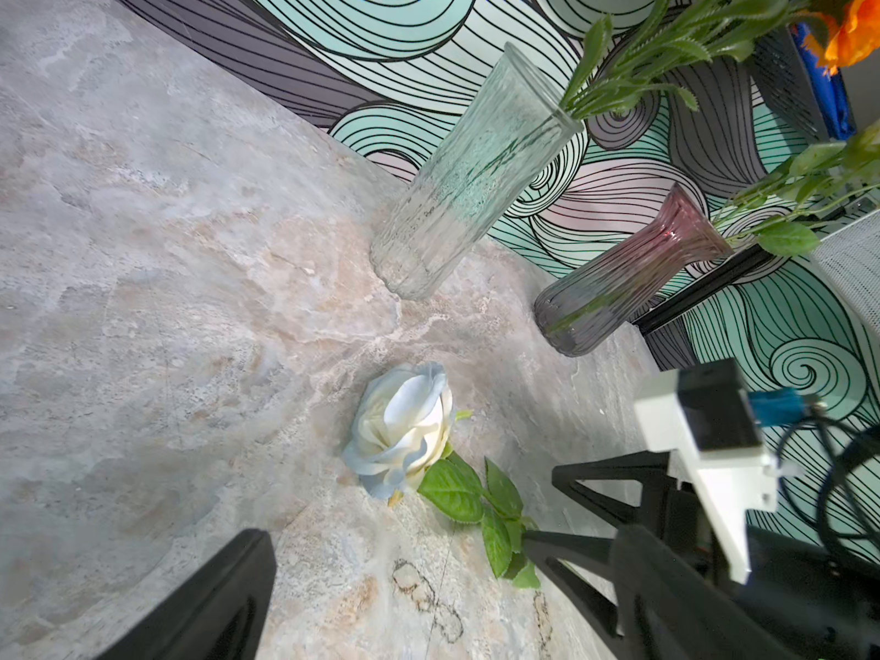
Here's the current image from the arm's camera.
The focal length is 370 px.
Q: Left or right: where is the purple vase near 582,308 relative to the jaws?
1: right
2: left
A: 1: right
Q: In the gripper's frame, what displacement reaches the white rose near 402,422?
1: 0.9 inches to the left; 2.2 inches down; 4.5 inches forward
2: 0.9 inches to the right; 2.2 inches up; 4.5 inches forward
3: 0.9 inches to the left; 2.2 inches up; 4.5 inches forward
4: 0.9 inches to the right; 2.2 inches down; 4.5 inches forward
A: 1: 0.9 inches to the left; 2.2 inches down; 4.5 inches forward
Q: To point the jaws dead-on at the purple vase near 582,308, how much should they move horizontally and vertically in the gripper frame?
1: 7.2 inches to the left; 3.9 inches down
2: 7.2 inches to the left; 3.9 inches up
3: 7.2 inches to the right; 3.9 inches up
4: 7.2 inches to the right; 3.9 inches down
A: 4: 7.2 inches to the right; 3.9 inches down
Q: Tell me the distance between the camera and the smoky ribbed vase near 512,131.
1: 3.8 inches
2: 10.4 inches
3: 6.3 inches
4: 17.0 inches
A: 2: 10.4 inches
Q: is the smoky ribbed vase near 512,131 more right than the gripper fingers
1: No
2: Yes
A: 2: Yes
